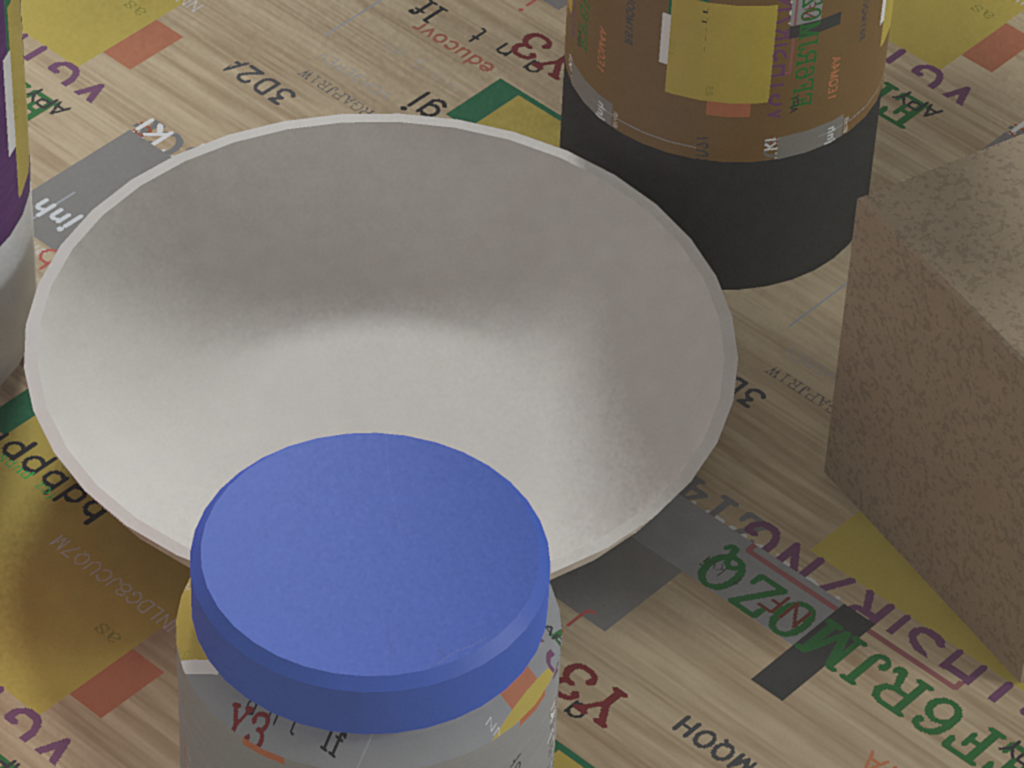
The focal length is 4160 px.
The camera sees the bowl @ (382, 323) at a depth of 96.9 centimeters.
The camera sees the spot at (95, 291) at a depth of 94.5 centimeters.
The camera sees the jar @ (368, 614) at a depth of 73.6 centimeters.
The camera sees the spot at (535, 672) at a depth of 75.2 centimeters.
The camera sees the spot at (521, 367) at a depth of 96.0 centimeters.
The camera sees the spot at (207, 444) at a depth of 93.8 centimeters.
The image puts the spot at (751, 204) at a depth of 97.0 centimeters.
